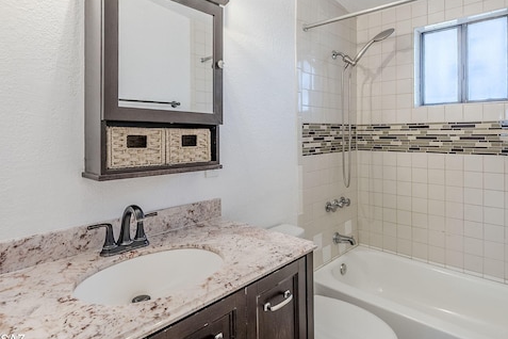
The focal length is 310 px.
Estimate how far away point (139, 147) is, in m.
1.12
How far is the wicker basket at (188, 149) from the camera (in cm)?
130.0
